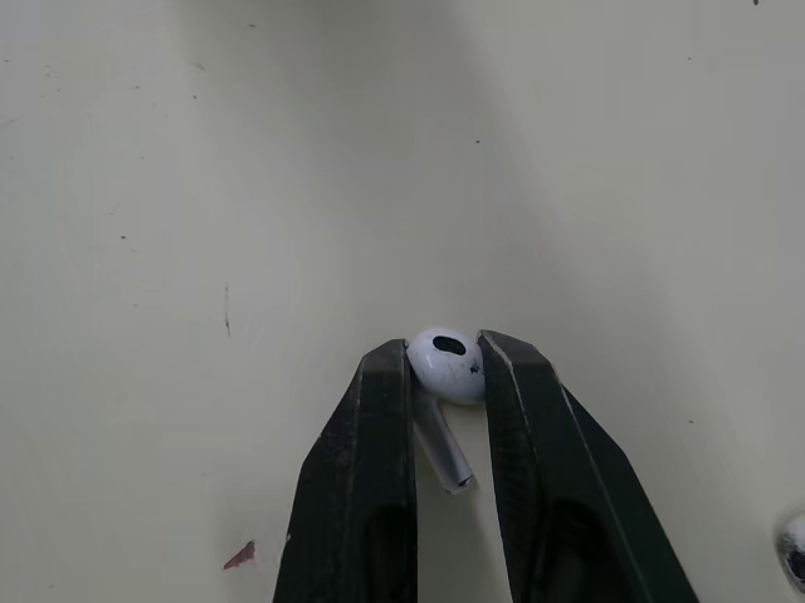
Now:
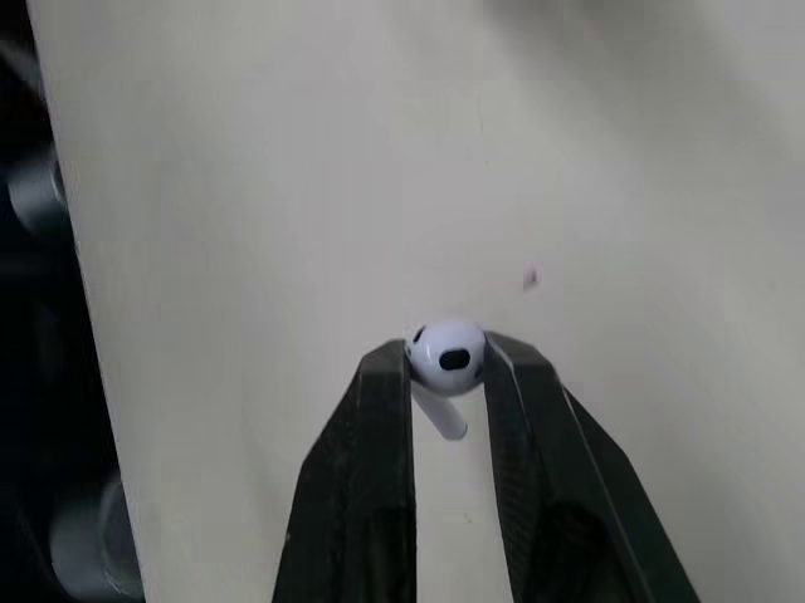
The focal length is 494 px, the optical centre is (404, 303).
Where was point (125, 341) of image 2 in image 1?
out of view
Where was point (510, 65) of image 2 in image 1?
[130, 61]
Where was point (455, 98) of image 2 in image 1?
[33, 91]
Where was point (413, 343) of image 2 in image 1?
moved
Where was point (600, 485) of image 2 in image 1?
on the gripper
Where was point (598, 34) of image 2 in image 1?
[266, 42]
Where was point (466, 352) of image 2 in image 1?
moved
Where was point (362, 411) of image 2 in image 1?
on the gripper
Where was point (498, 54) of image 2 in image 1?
[121, 43]
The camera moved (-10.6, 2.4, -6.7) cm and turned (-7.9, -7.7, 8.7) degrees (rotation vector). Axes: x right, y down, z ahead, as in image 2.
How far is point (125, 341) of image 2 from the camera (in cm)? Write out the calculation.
Same point in image 1: out of view, so can't triangulate
Depth by eye ≈ 20.1 cm
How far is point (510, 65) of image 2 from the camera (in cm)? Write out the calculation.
Same point in image 1: (130, 61)
Lens distortion: small
With the camera's turn undone = (130, 61) rotated by (7.9, 7.7, -8.7) degrees = (157, 32)
Shift in x = 157 - 510 = -353 px
Pixels from centre = 157 - 404 = -247 px
Depth = (focal length × move right - pixels from centre × move ahead) / shift = (494 × (-10.6) - (-247) × (-6.7)) / (-353) = (-5236.4 - 1654.9) / (-353) = -6891.3 / (-353) = 19.5 cm
